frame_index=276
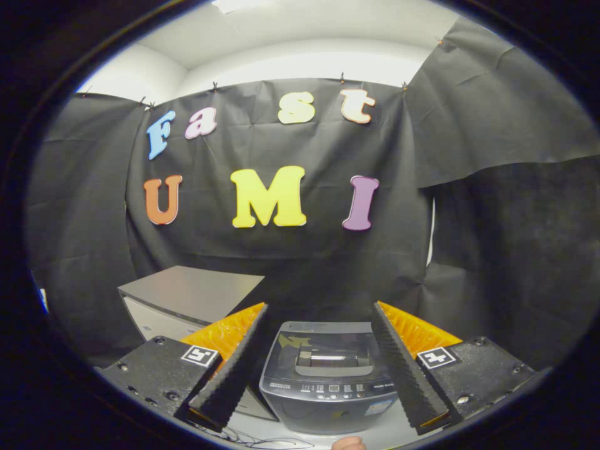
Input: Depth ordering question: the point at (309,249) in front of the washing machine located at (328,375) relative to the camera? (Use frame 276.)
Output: Nope
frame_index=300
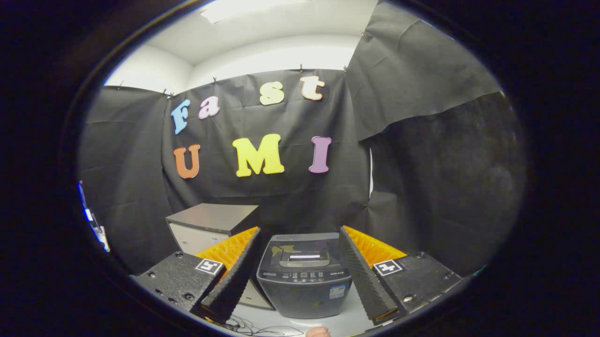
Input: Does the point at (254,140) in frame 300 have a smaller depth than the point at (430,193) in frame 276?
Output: Nope
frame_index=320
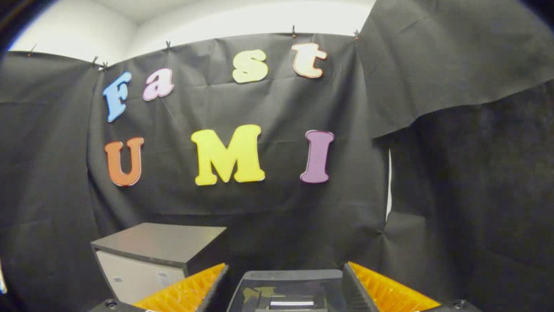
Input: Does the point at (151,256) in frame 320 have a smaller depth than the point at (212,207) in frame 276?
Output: Yep
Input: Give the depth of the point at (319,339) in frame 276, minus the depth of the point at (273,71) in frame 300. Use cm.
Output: -48.1 cm
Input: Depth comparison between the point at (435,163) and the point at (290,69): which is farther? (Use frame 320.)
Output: The point at (290,69)
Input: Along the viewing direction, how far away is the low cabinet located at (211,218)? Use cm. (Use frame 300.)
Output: 51.7 cm
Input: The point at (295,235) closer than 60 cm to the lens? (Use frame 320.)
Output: Nope
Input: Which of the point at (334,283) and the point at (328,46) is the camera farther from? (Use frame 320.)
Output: The point at (328,46)
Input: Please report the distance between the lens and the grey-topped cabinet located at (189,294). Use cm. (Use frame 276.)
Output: 43.4 cm
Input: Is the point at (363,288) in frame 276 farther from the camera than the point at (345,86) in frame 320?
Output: Nope
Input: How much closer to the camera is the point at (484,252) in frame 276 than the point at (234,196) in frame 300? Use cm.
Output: 56.4 cm
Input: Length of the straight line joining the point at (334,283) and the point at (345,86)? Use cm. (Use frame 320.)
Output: 105.7 cm
